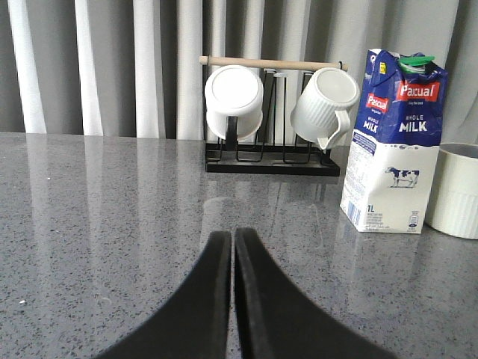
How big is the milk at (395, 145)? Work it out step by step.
Physical size: about 20.0 cm
Edge pixels: (379, 232), (412, 54)
Size in pixels = sqrt((412 - 379)^2 + (232 - 54)^2) = 181 px
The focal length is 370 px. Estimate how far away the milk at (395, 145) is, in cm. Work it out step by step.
Distance = focal length * physical size / size in pixels = 370 * 20.0 / 181 = 40.9 cm
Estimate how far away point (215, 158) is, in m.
0.654
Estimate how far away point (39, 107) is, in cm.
73.6
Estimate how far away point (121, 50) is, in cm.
74.2
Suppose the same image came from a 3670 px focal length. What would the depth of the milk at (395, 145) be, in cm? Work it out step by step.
Distance = focal length * physical size / size in pixels = 3670 * 20.0 / 181 = 405.5 cm
